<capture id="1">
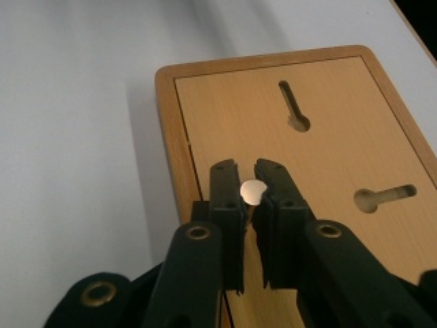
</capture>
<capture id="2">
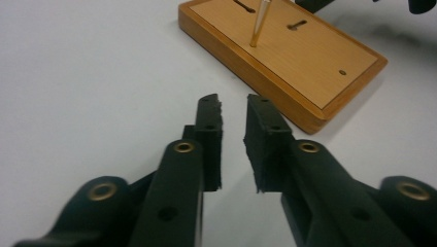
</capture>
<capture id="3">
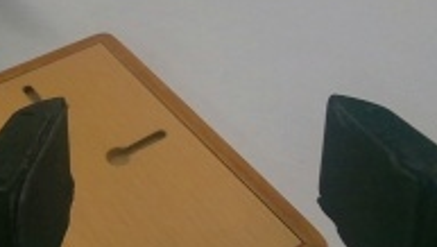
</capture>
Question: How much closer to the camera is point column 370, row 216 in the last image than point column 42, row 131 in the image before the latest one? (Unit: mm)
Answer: 61 mm

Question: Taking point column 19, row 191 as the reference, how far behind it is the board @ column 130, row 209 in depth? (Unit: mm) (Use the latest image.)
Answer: approx. 132 mm

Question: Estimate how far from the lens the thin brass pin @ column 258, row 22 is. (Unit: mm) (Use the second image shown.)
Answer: approx. 186 mm

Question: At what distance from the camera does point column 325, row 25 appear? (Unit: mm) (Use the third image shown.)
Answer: approx. 332 mm

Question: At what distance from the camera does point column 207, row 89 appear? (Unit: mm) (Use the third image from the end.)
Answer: approx. 127 mm

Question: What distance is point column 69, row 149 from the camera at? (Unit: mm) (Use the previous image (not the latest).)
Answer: approx. 142 mm

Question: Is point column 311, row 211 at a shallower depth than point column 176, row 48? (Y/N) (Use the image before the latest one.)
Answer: Y

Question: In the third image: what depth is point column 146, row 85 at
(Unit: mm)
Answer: approx. 248 mm

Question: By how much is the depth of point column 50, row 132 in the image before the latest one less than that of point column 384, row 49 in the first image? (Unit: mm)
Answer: 193 mm

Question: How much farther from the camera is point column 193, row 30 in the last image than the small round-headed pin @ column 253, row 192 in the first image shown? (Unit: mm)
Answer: 234 mm

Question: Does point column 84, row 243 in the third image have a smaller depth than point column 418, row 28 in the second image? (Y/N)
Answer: Y

